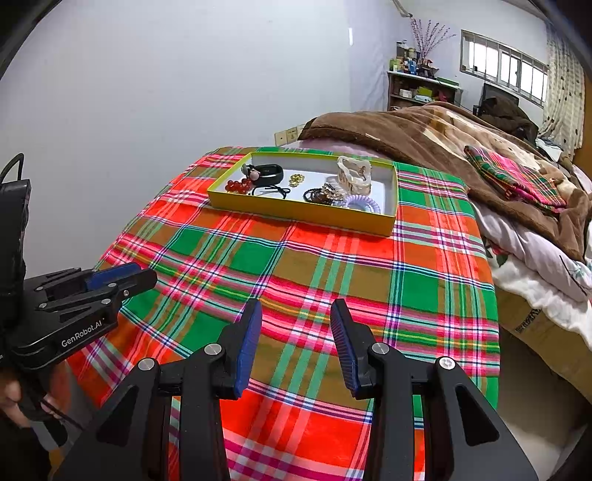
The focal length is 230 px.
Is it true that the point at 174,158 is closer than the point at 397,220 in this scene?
No

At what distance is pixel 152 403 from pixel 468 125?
4.222 ft

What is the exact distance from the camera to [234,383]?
0.065 metres

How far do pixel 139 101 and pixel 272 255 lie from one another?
2.912ft

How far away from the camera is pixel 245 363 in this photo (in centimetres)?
7.9

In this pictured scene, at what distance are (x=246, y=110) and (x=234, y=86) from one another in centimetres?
15.6

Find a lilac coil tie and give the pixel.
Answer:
(365, 204)

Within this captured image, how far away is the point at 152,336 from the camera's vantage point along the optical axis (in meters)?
0.197

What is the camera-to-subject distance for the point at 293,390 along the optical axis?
161 mm

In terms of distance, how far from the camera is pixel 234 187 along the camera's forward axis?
35.1 cm

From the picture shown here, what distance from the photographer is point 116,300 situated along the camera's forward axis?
0.392 ft

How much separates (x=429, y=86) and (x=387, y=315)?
2.450 meters

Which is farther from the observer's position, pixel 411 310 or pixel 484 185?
pixel 484 185

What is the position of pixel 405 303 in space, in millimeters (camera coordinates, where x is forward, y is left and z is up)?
(207, -113, -55)

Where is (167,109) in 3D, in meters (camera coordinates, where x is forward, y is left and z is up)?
(0.706, 0.528, 0.578)

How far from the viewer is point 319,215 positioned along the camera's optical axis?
288 millimetres

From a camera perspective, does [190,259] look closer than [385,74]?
Yes

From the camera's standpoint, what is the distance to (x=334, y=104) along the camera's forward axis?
4.538 ft
